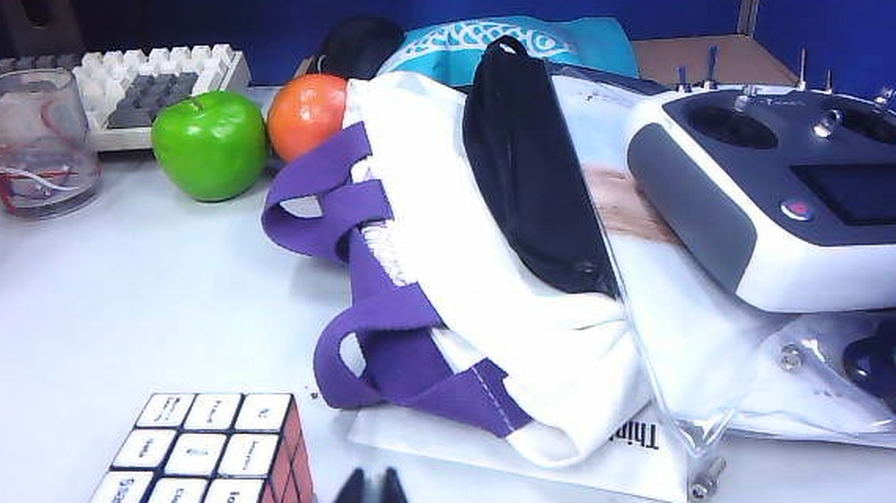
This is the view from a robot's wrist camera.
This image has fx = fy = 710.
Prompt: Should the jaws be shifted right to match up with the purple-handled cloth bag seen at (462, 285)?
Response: yes

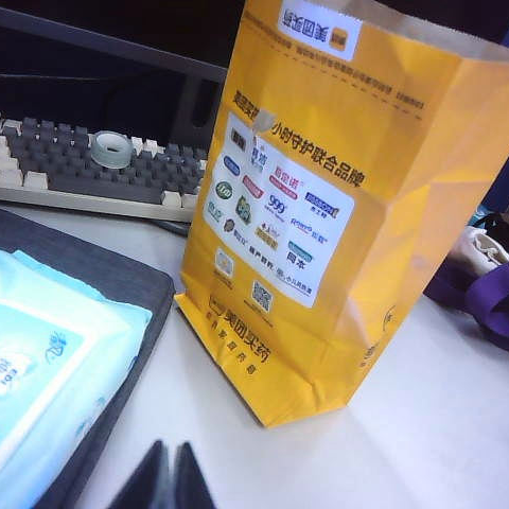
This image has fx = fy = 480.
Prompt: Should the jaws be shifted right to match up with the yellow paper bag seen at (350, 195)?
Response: yes

